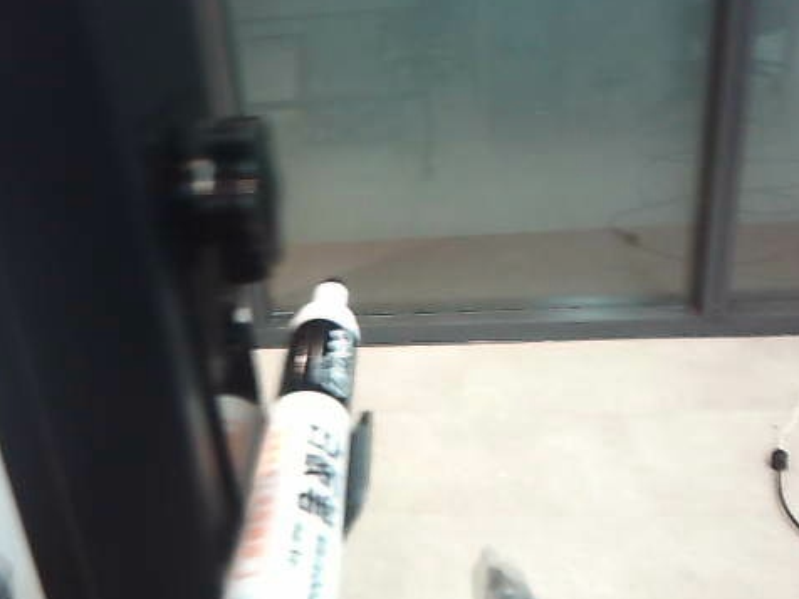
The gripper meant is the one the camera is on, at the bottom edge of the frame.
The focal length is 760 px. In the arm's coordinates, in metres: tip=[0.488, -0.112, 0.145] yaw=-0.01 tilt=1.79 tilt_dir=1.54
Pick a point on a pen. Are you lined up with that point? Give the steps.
Pen: pixel (311, 509)
Spot straight below the gripper: (246, 591)
Gap right in the image: about 0.008 m
Gap up in the image: about 0.013 m
Image right, in the arm's axes = (cos(yaw), sin(yaw)) = (cos(-0.01), sin(-0.01)) = (1.000, -0.010)
Image up, in the arm's axes = (-sin(yaw), cos(yaw)) = (0.010, 1.000)
Move = gap right * image right + gap up * image up = 0.008 * (1.000, -0.010) + 0.013 * (0.010, 1.000) = (0.008, 0.013) m
Target = tip + move = (0.488, -0.112) + (0.008, 0.013) = (0.496, -0.099) m
Length of the move = sqrt(0.008^2 + 0.013^2) = 0.015 m
Lined up (within 0.02 m)? 0.015 < 0.02, so yes
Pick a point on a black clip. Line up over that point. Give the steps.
Black clip: pixel (225, 195)
Spot straight below the gripper: (246, 591)
Gap right in the image: about 0.001 m
Gap up in the image: about 0.012 m
Image right, in the arm's axes = (cos(yaw), sin(yaw)) = (cos(-0.01), sin(-0.01)) = (1.000, -0.010)
Image up, in the arm's axes = (-sin(yaw), cos(yaw)) = (0.010, 1.000)
Move = gap right * image right + gap up * image up = 0.001 * (1.000, -0.010) + 0.012 * (0.010, 1.000) = (0.001, 0.012) m
Target = tip + move = (0.488, -0.112) + (0.001, 0.012) = (0.489, -0.100) m
Length of the move = sqrt(0.001^2 + 0.012^2) = 0.012 m
Lined up to begin with (within 0.02 m)? 0.012 < 0.02, so yes
